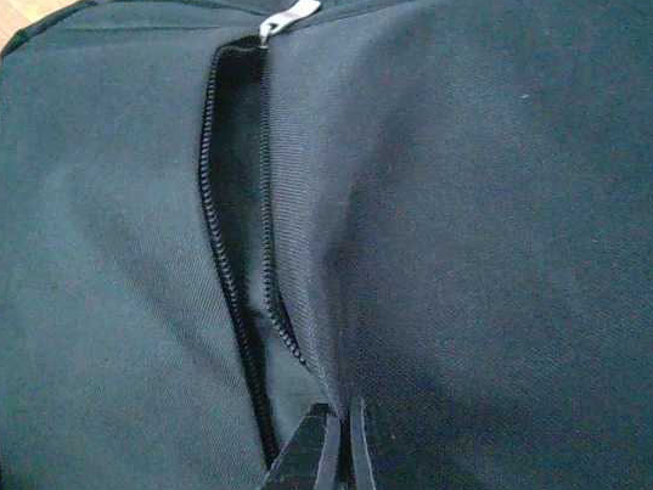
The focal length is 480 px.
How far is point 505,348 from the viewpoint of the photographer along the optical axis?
127mm

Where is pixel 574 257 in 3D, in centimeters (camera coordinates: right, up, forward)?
(7.0, -0.3, 13.2)

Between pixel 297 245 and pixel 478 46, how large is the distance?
0.092m

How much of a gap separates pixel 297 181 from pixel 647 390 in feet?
0.357

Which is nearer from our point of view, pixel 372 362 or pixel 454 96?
pixel 372 362

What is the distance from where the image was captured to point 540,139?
146 mm

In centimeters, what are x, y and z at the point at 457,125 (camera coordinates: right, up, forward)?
(4.1, 3.7, 14.9)

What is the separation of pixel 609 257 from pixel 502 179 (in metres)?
0.037

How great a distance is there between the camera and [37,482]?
15.9cm

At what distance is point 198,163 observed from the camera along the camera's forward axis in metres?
0.149

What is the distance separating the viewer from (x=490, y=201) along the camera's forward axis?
0.141 meters

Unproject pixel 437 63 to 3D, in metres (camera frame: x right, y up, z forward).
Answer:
(0.036, 0.059, 0.155)

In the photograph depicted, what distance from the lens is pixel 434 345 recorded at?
12.7cm

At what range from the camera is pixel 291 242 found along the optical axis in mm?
130

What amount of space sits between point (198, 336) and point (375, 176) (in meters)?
0.070

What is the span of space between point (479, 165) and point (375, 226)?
3.8cm

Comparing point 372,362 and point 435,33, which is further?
point 435,33

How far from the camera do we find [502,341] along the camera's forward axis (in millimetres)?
127

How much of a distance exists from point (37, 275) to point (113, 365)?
0.046 meters

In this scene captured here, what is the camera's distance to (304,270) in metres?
0.126
